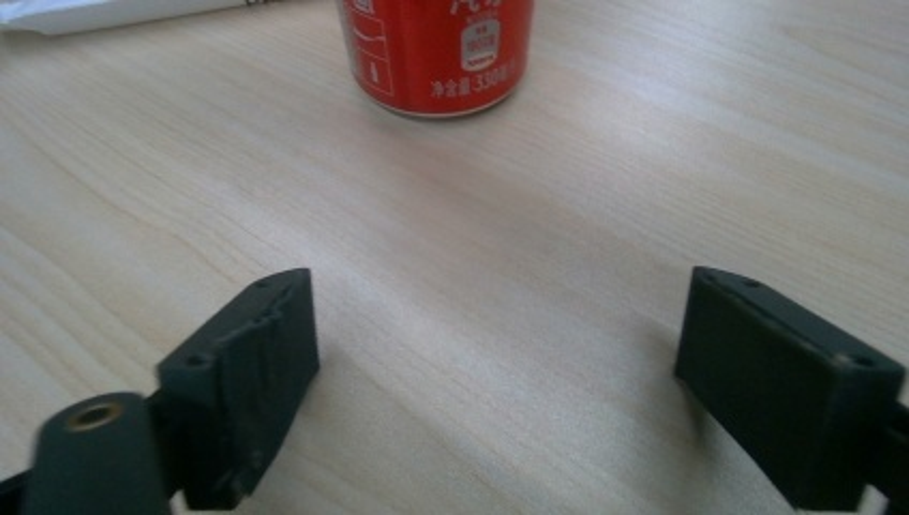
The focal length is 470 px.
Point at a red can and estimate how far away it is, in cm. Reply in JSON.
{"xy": [436, 50], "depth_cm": 12.1}
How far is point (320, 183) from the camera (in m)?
0.13
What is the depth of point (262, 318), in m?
0.07
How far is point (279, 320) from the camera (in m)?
0.07
